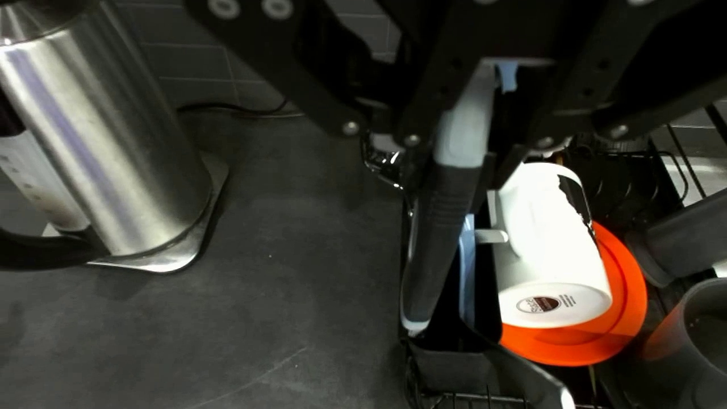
Q: Give the depth of point 38,281 relative to the camera.
(A) 175 mm
(B) 375 mm
A: (B) 375 mm
Q: Nearer to camera: point 701,249, or point 643,196?
(A) point 643,196
(B) point 701,249
A: (B) point 701,249
Q: How far is point 166,271 from me, looking through this camera?
(A) 377 mm
(B) 186 mm
(C) 762 mm
A: (A) 377 mm
Q: Camera-to-point 133,268 range?
(A) 375 mm
(B) 177 mm
A: (A) 375 mm
Q: How far apart are point 38,281 and point 133,268 in real space, point to point?
(A) 42 mm
(B) 86 mm
A: (B) 86 mm
Q: Point 166,271 from point 643,196, distance?
(A) 1463 mm
(B) 464 mm
(C) 824 mm
A: (B) 464 mm
